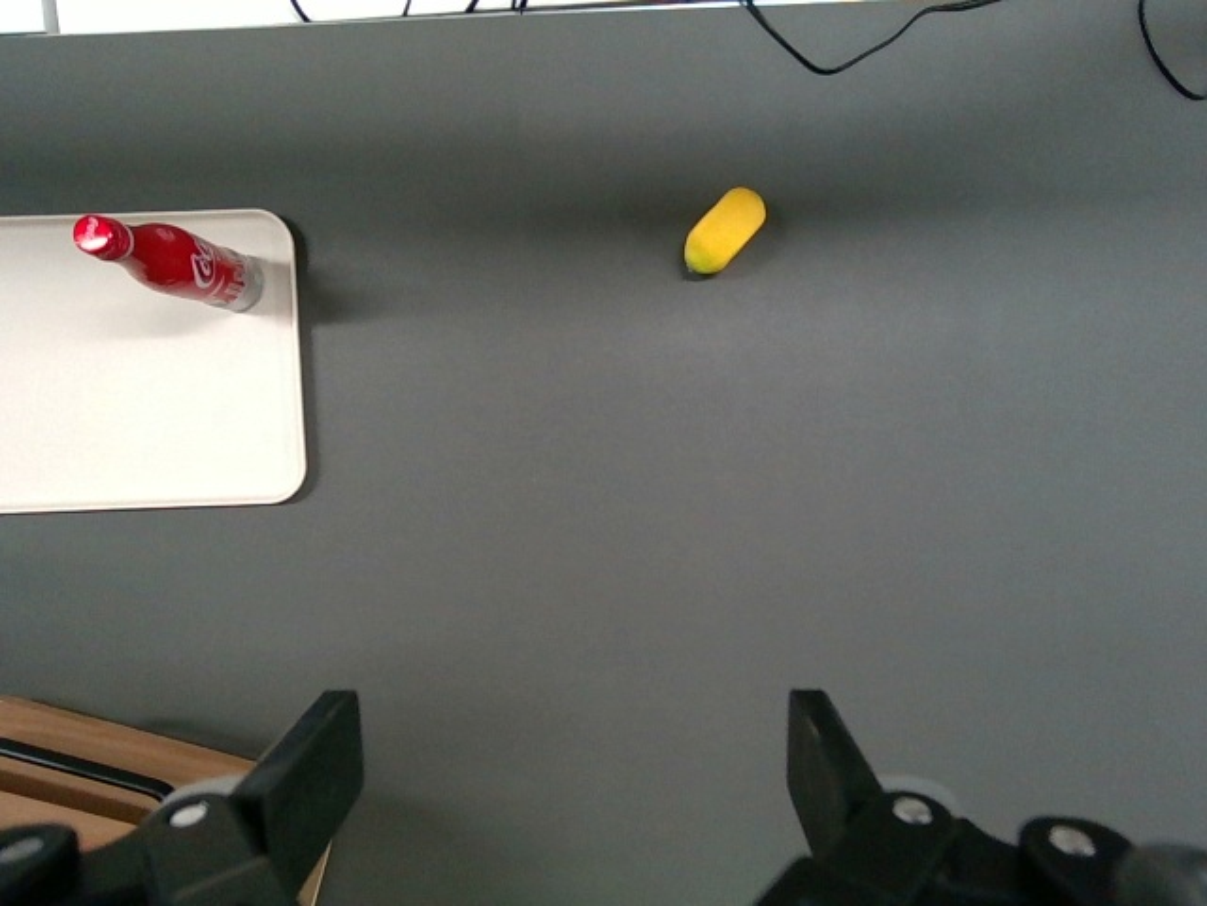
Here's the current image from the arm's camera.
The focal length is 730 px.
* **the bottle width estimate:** 5 centimetres
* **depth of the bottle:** 53 centimetres
